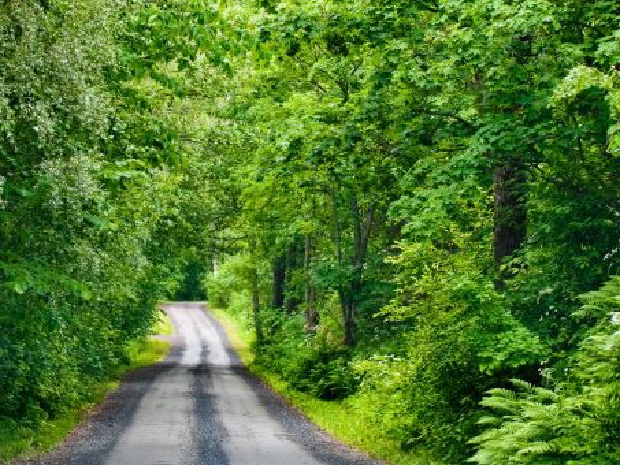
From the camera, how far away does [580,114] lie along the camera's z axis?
10.7 metres

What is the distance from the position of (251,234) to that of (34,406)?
14.5 m

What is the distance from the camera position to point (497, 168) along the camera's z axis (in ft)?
39.0

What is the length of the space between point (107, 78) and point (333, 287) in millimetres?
13302

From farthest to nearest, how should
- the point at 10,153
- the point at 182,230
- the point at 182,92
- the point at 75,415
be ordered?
the point at 182,230, the point at 75,415, the point at 182,92, the point at 10,153

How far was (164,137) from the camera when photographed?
1061cm

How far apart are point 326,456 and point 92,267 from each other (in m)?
4.72

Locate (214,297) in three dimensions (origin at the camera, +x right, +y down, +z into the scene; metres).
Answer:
(-7.76, 5.04, 62.98)

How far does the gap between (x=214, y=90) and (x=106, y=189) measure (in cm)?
1245

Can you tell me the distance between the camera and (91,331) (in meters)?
15.1

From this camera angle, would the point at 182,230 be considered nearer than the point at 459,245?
No

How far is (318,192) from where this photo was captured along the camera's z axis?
21191 mm

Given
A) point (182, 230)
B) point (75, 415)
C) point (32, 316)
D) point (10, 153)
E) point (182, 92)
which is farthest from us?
point (182, 230)

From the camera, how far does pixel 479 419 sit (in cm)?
973

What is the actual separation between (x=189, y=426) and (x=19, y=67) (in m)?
9.43

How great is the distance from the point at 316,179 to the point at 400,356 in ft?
11.8

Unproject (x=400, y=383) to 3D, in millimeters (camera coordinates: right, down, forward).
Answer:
(1269, 2170, 12219)

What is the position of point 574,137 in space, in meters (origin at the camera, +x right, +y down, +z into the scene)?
(3.31, -1.25, 10.39)

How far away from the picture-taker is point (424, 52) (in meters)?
11.7

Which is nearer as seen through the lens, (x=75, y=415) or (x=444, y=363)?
(x=444, y=363)

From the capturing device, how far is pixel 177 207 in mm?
17970

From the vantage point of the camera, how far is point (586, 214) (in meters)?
11.4

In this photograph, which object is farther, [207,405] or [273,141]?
[207,405]
